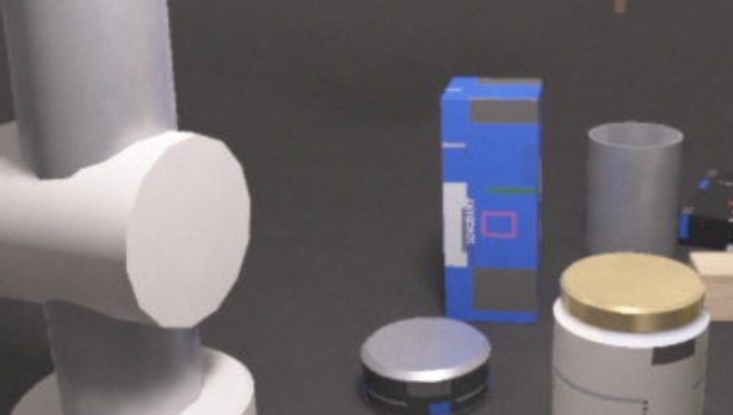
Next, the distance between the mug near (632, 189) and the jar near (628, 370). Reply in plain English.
My estimate is 33.4 centimeters.
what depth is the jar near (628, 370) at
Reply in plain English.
About 51.5 centimeters from the camera.
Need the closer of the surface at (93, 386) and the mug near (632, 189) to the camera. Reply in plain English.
The surface at (93, 386) is in front.
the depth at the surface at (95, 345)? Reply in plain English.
About 56.1 centimeters.
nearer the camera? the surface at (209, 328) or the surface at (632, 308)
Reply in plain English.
The surface at (632, 308) is nearer the lens.
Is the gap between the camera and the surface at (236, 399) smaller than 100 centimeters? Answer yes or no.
yes
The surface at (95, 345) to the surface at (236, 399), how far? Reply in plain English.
About 9.0 centimeters, straight-line.
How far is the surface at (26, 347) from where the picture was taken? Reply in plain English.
Around 76.5 centimeters.
